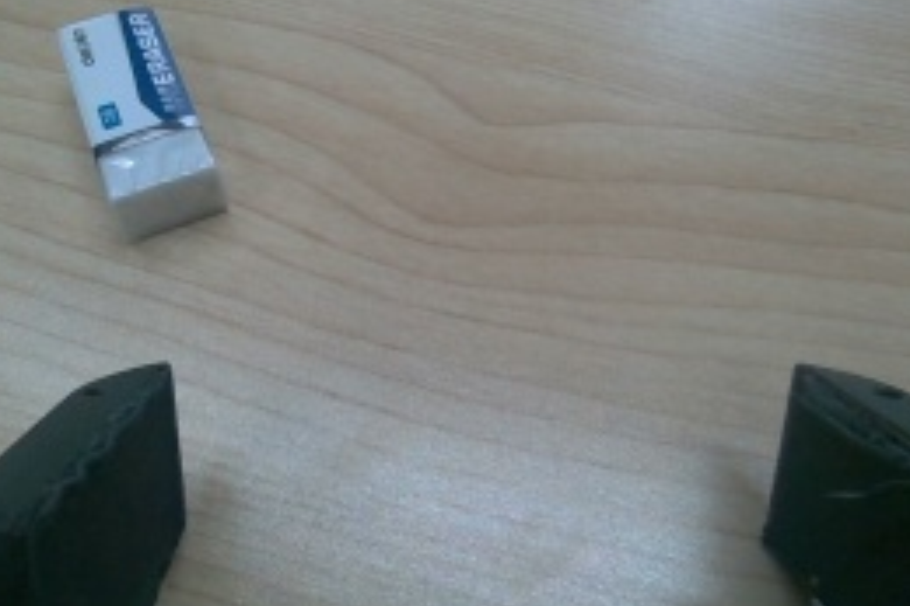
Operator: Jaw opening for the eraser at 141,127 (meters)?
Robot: Looks like 0.017 m.
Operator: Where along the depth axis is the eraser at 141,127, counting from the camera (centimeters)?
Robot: Estimated at 12.1 cm.
